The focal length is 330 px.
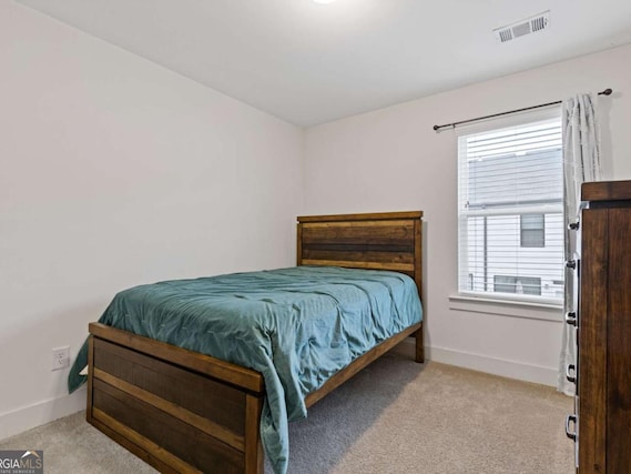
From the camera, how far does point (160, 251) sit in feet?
8.26

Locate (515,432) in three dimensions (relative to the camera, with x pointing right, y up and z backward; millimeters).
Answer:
(1082, -1056, -1770)

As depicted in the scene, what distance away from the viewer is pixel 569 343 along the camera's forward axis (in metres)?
2.15

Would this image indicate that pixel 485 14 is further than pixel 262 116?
No

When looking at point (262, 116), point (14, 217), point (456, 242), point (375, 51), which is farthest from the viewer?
point (262, 116)

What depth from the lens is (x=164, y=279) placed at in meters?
2.54

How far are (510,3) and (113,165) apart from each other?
102 inches

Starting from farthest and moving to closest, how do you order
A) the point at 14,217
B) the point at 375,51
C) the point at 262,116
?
the point at 262,116, the point at 375,51, the point at 14,217

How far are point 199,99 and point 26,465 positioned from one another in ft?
8.30

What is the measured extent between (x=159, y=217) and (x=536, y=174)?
2.84 meters

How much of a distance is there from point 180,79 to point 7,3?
1.00 meters

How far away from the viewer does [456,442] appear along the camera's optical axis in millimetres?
1687

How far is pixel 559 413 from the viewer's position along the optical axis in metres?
1.96

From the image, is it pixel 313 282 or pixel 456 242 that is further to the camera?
pixel 456 242

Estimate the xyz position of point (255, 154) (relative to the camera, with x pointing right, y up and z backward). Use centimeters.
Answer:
(-59, 81, -332)

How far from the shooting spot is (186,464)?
1.42 meters

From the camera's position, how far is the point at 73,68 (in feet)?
6.89

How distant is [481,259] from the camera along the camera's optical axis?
272cm

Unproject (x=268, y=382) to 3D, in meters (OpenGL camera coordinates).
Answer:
(-0.17, -0.52, -1.21)

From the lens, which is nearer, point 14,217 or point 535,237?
point 14,217

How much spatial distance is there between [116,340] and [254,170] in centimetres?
199

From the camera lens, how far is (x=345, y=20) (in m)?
1.98

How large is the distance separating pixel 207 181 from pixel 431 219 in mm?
1972
